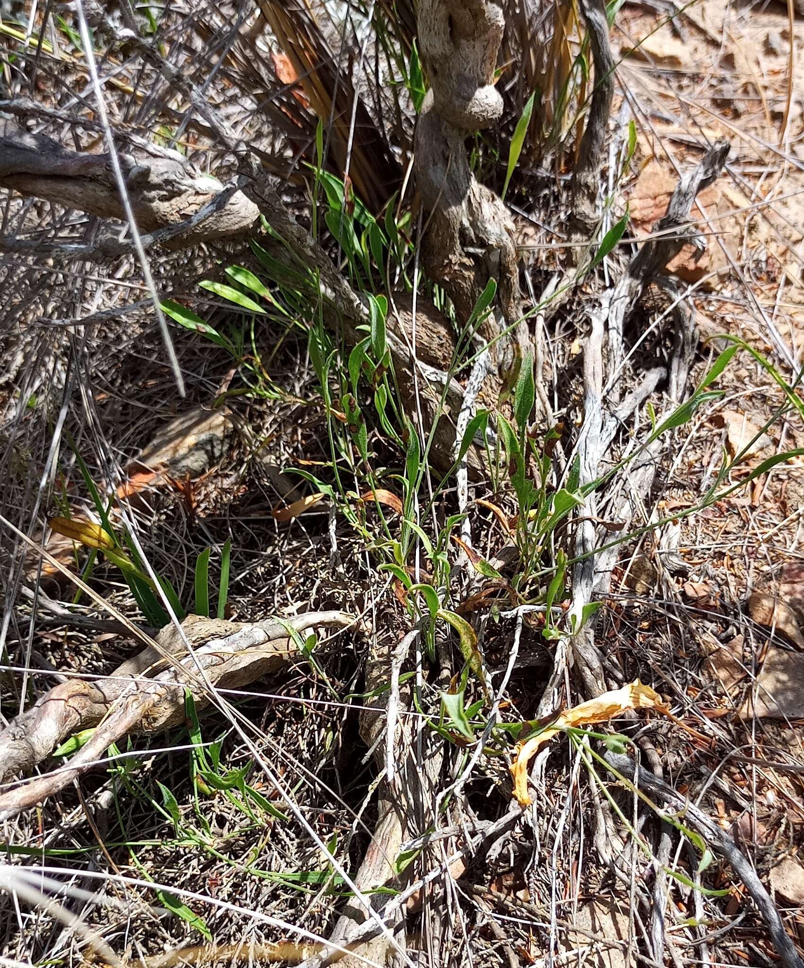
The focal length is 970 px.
In terms of depth, which comes first from the camera: the small stone at (189, 444) or the green grass blade at (224, 579)? Tell me briefly. Answer: Closer: the green grass blade
Distance between the curled dry leaf at (584, 719) and the fallen branch at (594, 393) please
Use centimetres. Round it. Answer in a sentence. Answer: It comes to 17 centimetres.
Check whether the distance from the camera to point (683, 382) exceeds 83 centimetres. Answer: no
I need to know which of the curled dry leaf at (584, 719) and the green leaf at (518, 140) is farther from the camera. Answer in a sentence. Answer: The green leaf sits farther back.
